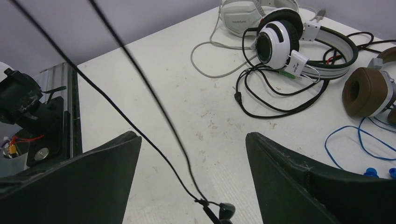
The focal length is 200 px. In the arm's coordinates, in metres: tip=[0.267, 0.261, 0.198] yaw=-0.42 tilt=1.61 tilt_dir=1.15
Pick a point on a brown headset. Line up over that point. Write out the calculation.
Brown headset: pixel (366, 91)
Going straight down, the gripper lands at: (219, 214)
Error right in the image ≈ 0.243 m
Error up in the image ≈ 0.143 m
Image right, in the arm's axes = (cos(yaw), sin(yaw)) = (cos(-0.42), sin(-0.42)) = (0.913, -0.408)
Image up, in the arm's axes = (-sin(yaw), cos(yaw)) = (0.408, 0.913)
Move = error right × image right + error up × image up = 0.243 × (0.913, -0.408) + 0.143 × (0.408, 0.913) = (0.280, 0.031) m
Target = tip + move = (0.267, 0.261) + (0.280, 0.031) = (0.547, 0.292) m
Length of the move = √(0.280² + 0.031²) = 0.282 m
Lined up before the move (within 0.02 m)? 0.282 ≥ 0.02, so no
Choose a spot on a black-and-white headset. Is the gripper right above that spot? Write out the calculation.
Black-and-white headset: pixel (284, 39)
Going straight down, the gripper lands at: (219, 214)
Error right in the image ≈ 0.156 m
Error up in the image ≈ 0.274 m
Image right, in the arm's axes = (cos(yaw), sin(yaw)) = (cos(-0.42), sin(-0.42)) = (0.913, -0.408)
Image up, in the arm's axes = (-sin(yaw), cos(yaw)) = (0.408, 0.913)
Move = error right × image right + error up × image up = 0.156 × (0.913, -0.408) + 0.274 × (0.408, 0.913) = (0.254, 0.187) m
Target = tip + move = (0.267, 0.261) + (0.254, 0.187) = (0.521, 0.448) m
Length of the move = √(0.254² + 0.187²) = 0.315 m
Lined up (within 0.02 m)? 0.315 ≥ 0.02, so no
